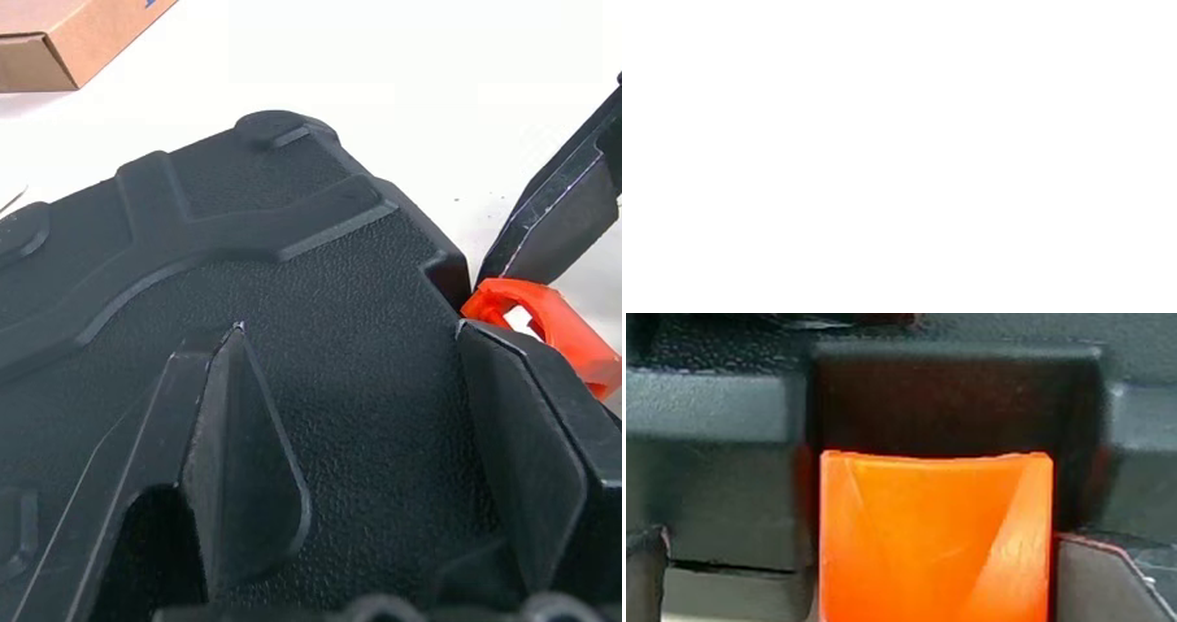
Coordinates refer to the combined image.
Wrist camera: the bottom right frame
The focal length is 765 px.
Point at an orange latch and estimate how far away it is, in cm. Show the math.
Location: (936, 590)
Edge pixels: (821, 594), (1049, 596)
Size in the image = sqrt((1049 - 821)**2 + (596 - 594)**2) = 228 px
Real size ~ 2.9 cm
Depth = focal length * real size / size in the image = 765 * 2.9 / 228 = 9.7 cm
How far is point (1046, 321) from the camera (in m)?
0.096
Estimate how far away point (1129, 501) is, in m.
0.095
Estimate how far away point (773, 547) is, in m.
0.110
